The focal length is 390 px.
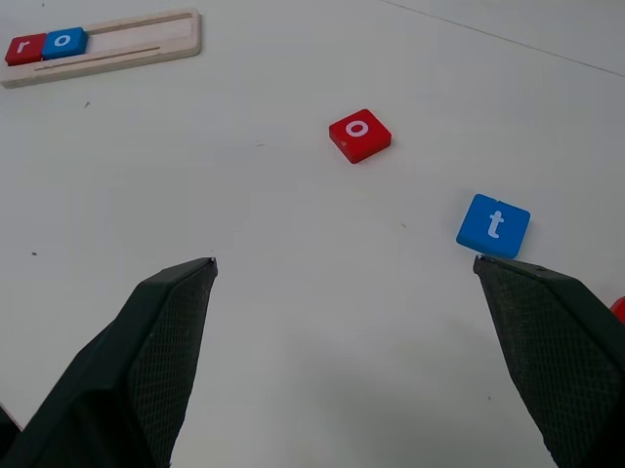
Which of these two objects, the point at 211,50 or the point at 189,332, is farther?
the point at 211,50

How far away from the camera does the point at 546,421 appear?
74mm

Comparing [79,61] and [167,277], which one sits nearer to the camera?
[167,277]

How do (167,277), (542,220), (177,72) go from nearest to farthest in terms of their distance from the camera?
1. (167,277)
2. (542,220)
3. (177,72)

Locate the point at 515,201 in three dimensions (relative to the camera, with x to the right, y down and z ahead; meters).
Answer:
(0.116, -0.018, 0.214)

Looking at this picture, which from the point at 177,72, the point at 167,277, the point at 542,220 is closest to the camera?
the point at 167,277

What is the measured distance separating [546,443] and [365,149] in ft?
0.62

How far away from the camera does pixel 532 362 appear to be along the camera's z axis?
78 mm

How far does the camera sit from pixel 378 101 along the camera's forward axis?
0.863 ft

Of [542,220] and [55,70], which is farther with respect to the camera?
[55,70]

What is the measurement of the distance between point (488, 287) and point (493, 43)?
0.859 ft

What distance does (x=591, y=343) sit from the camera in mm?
62

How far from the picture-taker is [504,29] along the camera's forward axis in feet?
0.96

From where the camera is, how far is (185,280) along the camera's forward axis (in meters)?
0.08

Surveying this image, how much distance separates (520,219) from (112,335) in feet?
0.64

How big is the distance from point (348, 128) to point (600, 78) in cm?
17.7

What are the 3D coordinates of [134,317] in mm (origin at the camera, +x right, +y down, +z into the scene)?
(-30, 15, 67)

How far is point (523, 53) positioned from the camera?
10.97 inches

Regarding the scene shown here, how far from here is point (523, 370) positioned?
0.08 metres

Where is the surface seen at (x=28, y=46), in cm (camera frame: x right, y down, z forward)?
(-23.5, -15.7, 32.1)

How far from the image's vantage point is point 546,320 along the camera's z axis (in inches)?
2.91

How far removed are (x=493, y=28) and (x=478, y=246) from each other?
0.666 ft

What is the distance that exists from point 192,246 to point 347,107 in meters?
0.14
